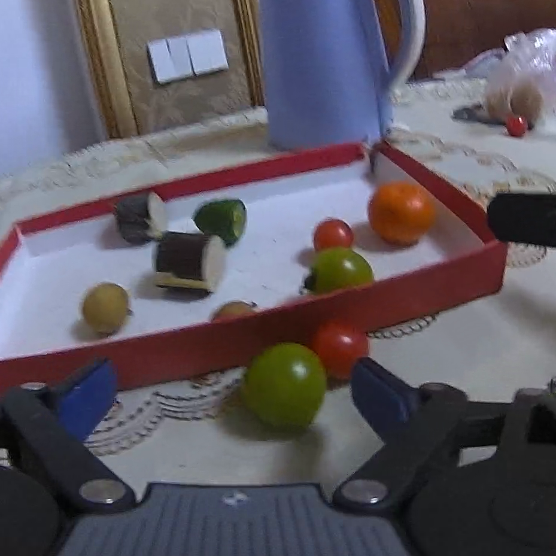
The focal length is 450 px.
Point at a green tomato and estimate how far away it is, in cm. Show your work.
Location: (285, 383)
Endpoints: (264, 425), (304, 346)
Span in the image = √((304 − 264)² + (425 − 346)²) = 89 px
True span ≈ 3.6 cm
Distance = focal length × true span ÷ span in the image = 450 × 3.6 ÷ 89 = 18.2 cm
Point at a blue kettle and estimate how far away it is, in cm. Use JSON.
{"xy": [325, 50], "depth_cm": 42.1}
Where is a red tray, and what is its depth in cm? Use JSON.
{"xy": [188, 349], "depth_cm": 19.9}
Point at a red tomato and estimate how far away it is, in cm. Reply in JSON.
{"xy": [340, 348], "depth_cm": 18.6}
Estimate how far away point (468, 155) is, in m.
0.406
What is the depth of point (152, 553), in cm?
4.7
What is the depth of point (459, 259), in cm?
20.1
